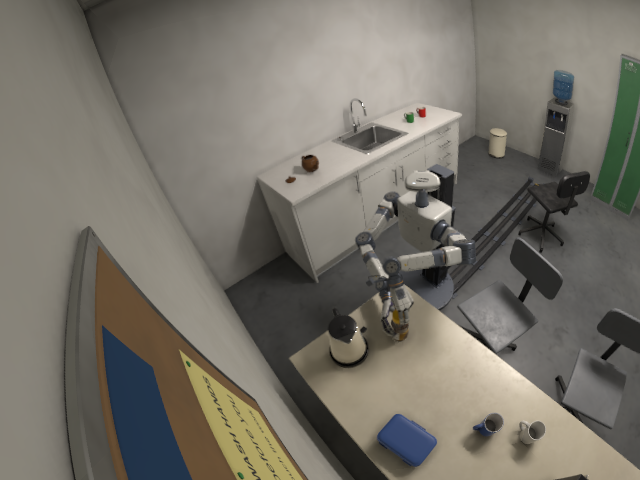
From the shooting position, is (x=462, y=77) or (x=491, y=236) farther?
(x=462, y=77)

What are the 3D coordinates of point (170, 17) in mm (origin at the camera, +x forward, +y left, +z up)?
(1441, 1012, 1506)

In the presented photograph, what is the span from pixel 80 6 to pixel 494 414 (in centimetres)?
293.3

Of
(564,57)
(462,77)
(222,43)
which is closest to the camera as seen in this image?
(222,43)

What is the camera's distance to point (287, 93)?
7.362 feet

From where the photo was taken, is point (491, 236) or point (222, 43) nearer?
point (222, 43)

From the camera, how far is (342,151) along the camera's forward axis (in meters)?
2.47

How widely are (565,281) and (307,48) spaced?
2997mm

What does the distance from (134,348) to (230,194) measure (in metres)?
2.30

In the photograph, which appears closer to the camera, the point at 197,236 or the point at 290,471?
the point at 290,471

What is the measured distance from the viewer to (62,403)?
0.11 m

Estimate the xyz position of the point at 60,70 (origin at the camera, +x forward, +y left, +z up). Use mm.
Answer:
(384, 548, 358)

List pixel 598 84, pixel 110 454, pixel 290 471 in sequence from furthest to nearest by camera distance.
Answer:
pixel 598 84, pixel 290 471, pixel 110 454

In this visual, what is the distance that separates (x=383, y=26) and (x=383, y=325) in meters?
2.75

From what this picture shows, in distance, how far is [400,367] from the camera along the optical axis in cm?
118.5

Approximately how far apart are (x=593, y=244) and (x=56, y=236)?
361.0 cm

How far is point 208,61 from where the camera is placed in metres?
1.77

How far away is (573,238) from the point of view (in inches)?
89.46

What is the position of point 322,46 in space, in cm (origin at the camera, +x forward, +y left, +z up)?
(218.1, -2.1, 165.6)

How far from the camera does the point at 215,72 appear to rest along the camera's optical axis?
1.84m

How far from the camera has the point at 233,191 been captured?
2404mm

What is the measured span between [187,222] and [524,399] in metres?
2.51

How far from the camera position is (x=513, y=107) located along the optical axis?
3.31 meters
